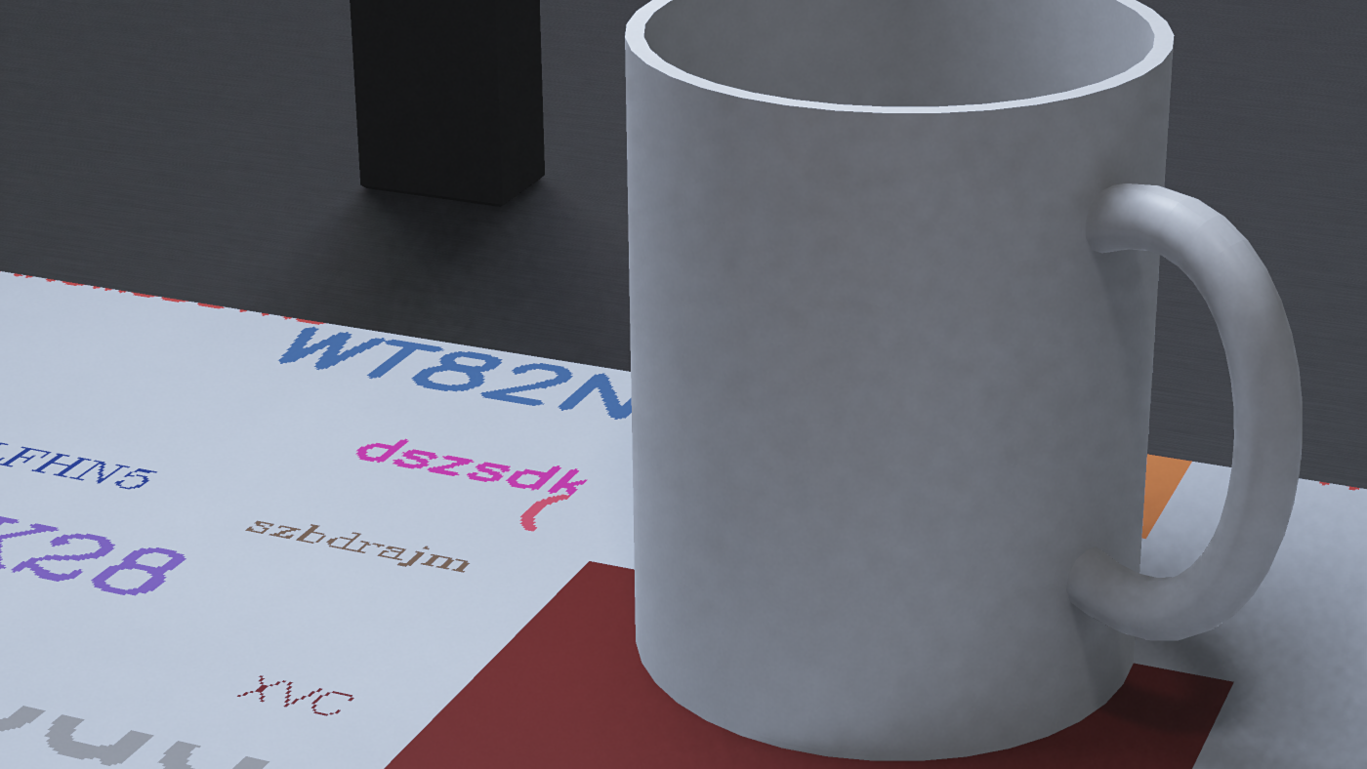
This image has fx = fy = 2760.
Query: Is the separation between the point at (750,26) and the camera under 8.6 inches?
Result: no
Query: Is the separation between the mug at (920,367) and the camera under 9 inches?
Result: no
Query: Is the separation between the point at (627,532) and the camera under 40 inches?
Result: yes
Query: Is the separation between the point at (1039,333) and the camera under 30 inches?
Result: yes
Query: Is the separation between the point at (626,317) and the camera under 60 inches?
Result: no
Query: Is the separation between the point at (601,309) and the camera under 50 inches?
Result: no
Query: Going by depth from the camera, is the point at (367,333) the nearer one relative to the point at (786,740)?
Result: no
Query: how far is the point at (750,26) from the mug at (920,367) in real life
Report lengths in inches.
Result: 3 inches
